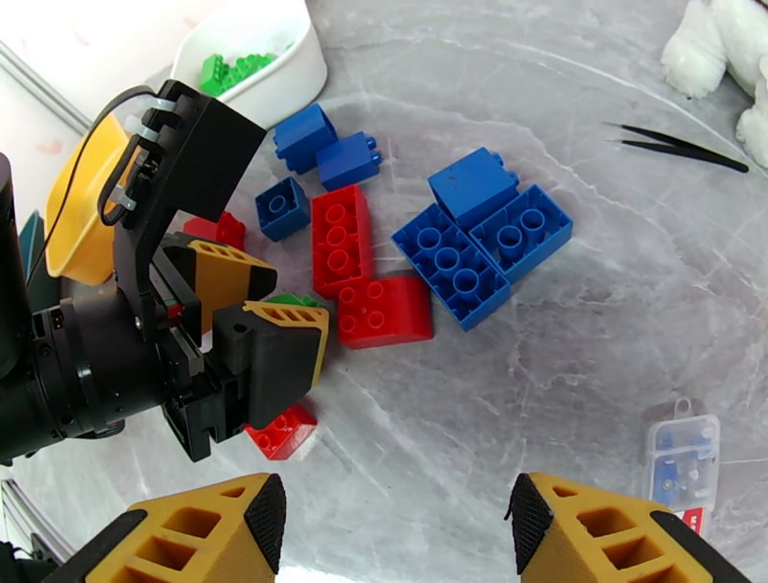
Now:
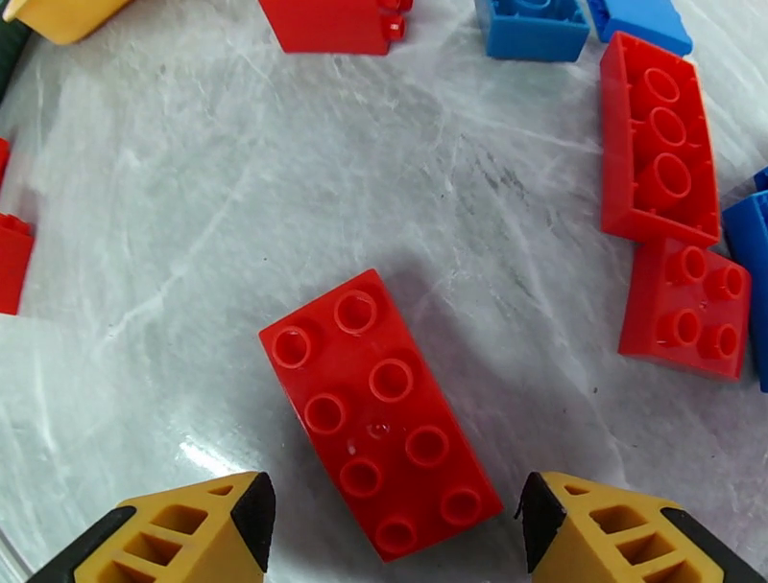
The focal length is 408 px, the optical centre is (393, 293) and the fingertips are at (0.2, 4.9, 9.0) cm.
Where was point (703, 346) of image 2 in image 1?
[360, 328]
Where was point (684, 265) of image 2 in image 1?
[341, 298]
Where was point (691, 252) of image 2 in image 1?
[344, 291]
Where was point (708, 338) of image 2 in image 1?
[362, 324]
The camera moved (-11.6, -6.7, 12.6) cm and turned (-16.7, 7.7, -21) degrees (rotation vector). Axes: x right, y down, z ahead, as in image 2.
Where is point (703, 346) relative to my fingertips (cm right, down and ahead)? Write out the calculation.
In image 1: (360, 328)
Lens distortion: too large to triangulate
Depth by eye ≈ 7.9 cm
Right of the camera ≈ 7.9 cm
Down from the camera ≈ 1.4 cm
Offset = (right, down, depth) - fingertips = (7.9, 1.4, 7.9) - (0.2, 4.9, 9.0) = (7.7, -3.5, -1.1) cm
Between the fingers? no
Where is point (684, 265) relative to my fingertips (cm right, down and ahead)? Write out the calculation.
In image 1: (341, 298)
Lens distortion: too large to triangulate
Depth by eye ≈ 7.8 cm
Right of the camera ≈ 7.0 cm
Down from the camera ≈ -0.7 cm
Offset = (right, down, depth) - fingertips = (7.0, -0.7, 7.8) - (0.2, 4.9, 9.0) = (6.8, -5.6, -1.2) cm
Between the fingers? no
